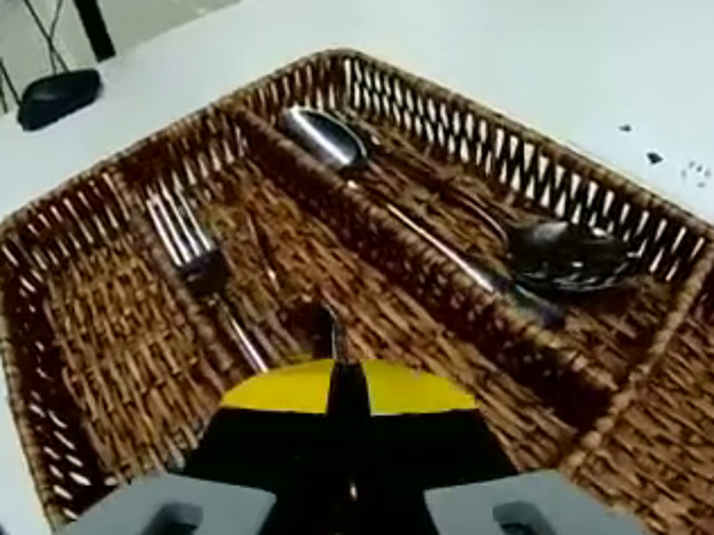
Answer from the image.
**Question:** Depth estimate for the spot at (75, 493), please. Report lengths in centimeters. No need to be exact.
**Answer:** 14 cm

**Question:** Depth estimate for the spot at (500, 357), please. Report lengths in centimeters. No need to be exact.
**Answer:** 18 cm

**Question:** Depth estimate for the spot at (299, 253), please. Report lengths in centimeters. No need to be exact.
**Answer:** 24 cm

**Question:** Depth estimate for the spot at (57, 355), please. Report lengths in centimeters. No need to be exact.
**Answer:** 21 cm

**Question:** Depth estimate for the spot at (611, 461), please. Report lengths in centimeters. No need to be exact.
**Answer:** 15 cm

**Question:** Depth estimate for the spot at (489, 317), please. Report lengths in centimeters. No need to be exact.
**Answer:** 17 cm

